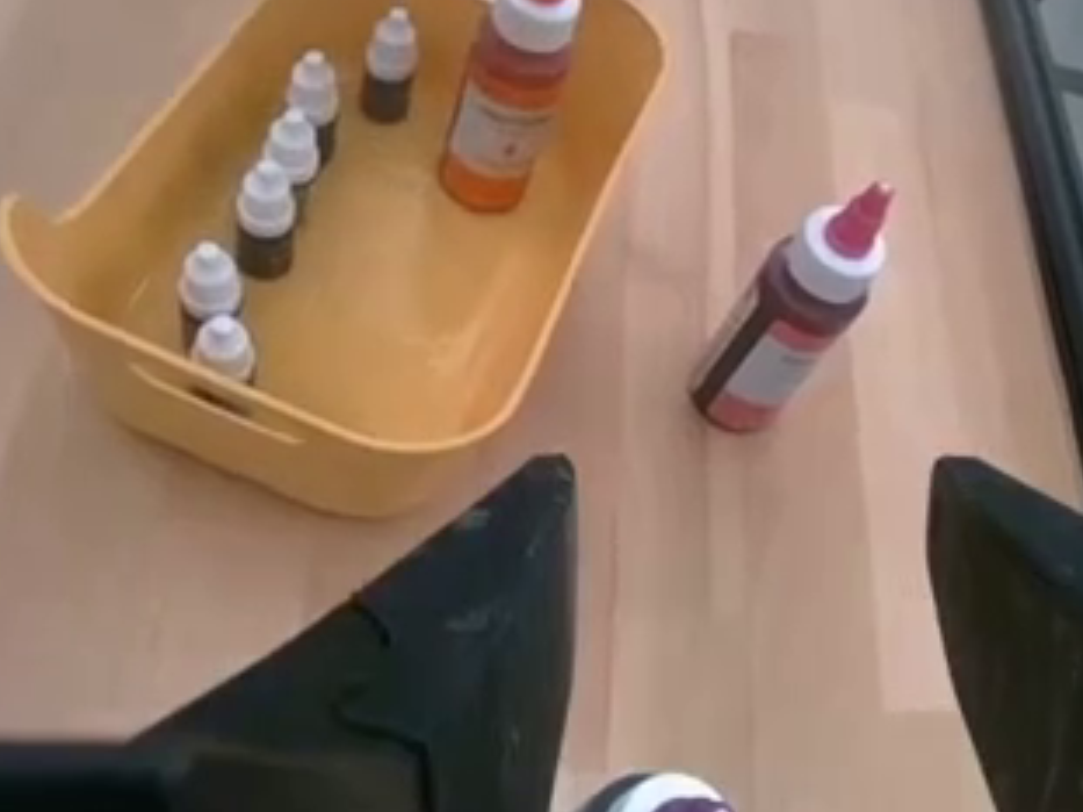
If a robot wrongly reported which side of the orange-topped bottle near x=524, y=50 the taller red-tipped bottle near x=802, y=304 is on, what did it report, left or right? Left
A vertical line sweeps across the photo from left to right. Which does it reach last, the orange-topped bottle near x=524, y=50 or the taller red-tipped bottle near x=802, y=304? The taller red-tipped bottle
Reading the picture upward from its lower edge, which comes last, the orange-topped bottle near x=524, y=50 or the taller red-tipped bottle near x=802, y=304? The orange-topped bottle
